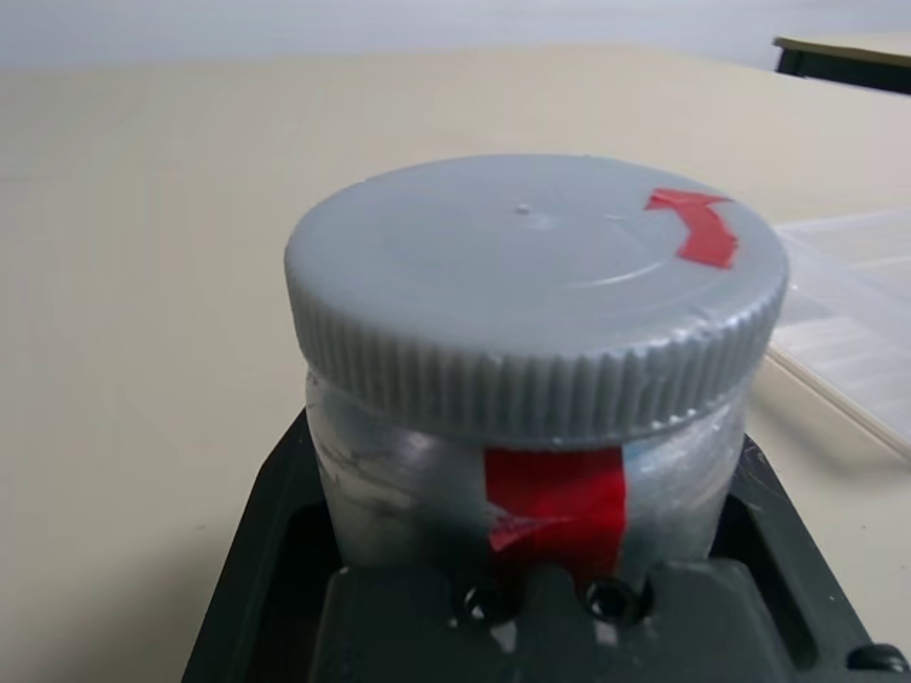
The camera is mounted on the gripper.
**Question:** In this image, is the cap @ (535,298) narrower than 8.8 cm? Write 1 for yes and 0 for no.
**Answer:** 1

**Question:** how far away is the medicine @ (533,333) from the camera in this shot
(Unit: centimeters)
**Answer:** 5.5

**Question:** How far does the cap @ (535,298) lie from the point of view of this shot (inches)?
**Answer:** 2.3

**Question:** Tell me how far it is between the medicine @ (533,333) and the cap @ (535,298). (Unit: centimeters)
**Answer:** 0.6

